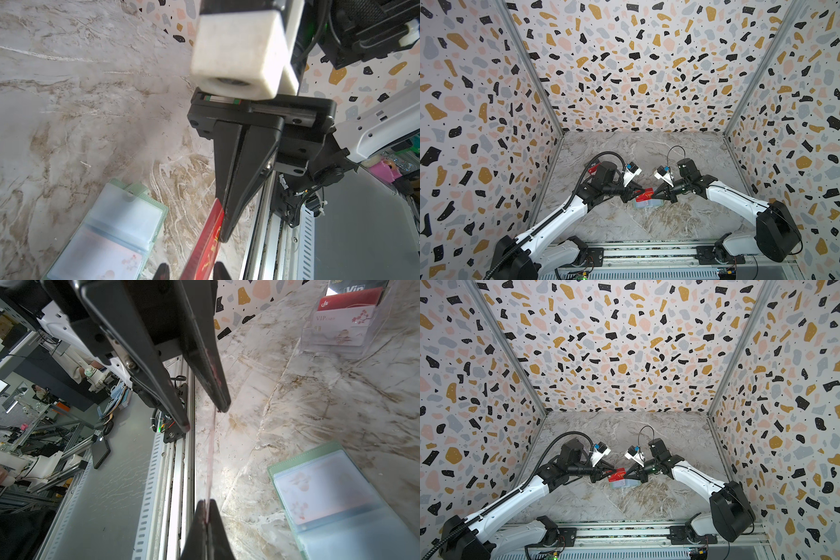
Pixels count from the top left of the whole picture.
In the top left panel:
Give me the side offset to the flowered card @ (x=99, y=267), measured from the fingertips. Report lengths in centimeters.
11.3 cm to the left

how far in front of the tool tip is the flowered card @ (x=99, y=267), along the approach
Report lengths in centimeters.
About 10.3 cm

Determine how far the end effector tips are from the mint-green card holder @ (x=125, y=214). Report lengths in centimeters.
About 20.9 cm

